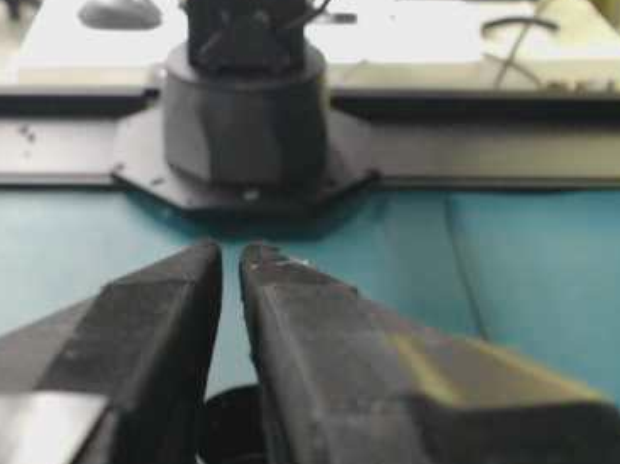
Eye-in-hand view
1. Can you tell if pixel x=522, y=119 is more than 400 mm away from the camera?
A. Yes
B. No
A.
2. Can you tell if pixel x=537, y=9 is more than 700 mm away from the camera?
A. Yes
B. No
A.
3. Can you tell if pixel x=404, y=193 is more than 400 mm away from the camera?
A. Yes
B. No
A.
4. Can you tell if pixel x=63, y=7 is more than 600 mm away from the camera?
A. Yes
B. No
A.
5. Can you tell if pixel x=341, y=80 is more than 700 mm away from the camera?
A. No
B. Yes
B.
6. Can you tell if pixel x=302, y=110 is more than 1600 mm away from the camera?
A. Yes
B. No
B.
